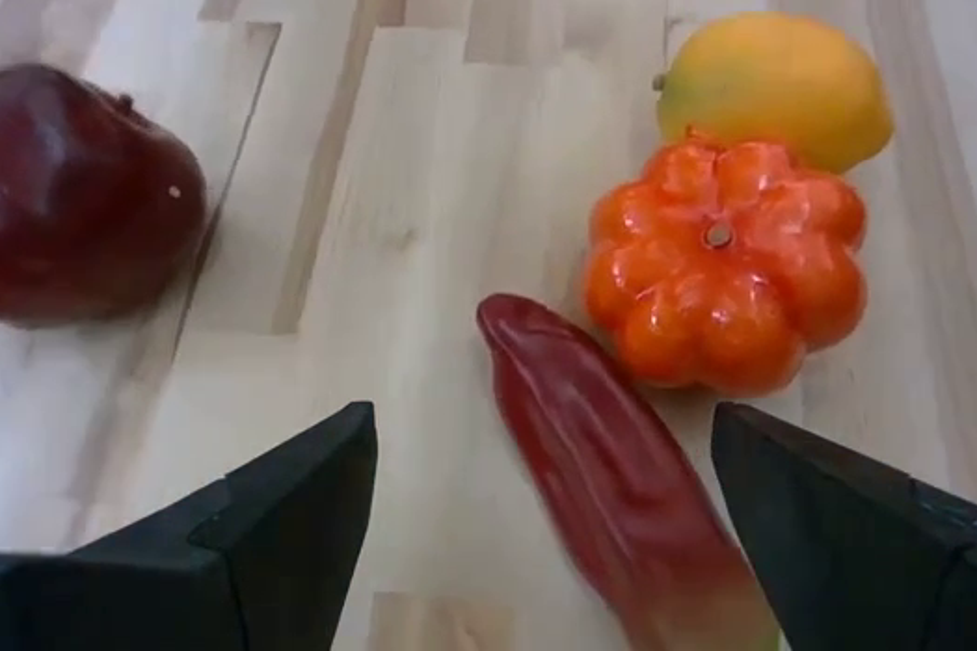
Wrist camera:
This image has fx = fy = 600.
| claw alignment to the dark maroon apple (centimeters; use signs: + is right and down) | (-13.6, -3.3) |
| forward fingertip travel left to the dark maroon apple (centimeters) | 7.7 |
